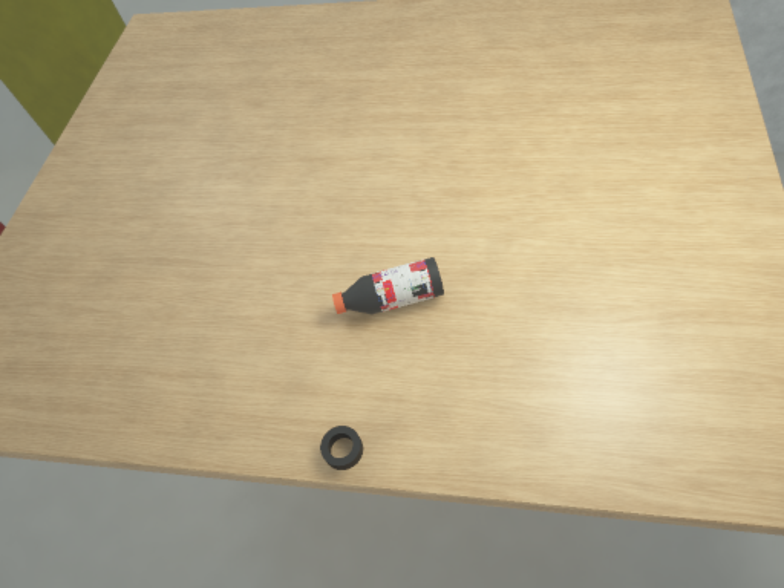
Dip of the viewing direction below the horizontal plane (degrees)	56
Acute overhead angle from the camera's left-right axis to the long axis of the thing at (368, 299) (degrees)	13
